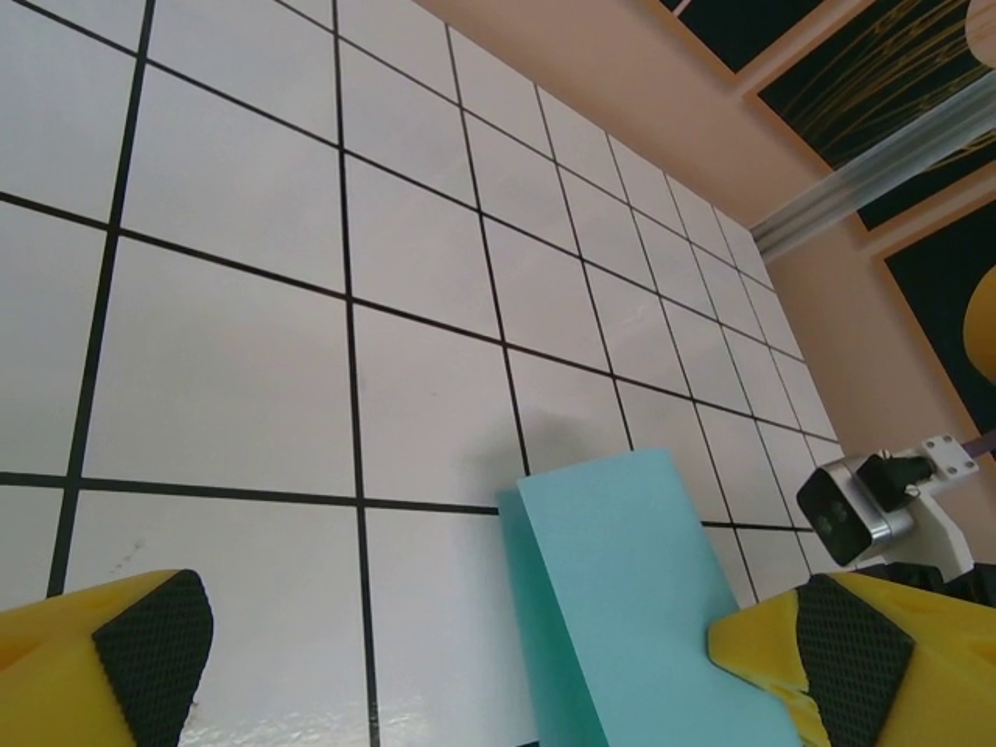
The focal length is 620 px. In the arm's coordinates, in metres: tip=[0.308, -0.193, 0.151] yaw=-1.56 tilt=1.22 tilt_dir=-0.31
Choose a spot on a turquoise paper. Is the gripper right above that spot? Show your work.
Turquoise paper: pixel (620, 587)
Where the gripper would land: (186, 708)
Error right in the image: about 0.147 m
Error up in the image: about 0.055 m
Image right, in the arm's axes = (cos(yaw), sin(yaw)) = (cos(-1.56), sin(-1.56)) = (0.011, -1.000)
Image up, in the arm's axes = (-sin(yaw), cos(yaw)) = (1.000, 0.011)
Move = error right * image right + error up * image up = 0.147 * (0.011, -1.000) + 0.055 * (1.000, 0.011) = (0.057, -0.146) m
Goal = tip + move = (0.308, -0.193) + (0.057, -0.146) = (0.365, -0.339) m
Distance to move = sqrt(0.057^2 + (-0.146)^2) = 0.157 m
Lined up (within 0.02 m)? 0.157 >= 0.02, so no
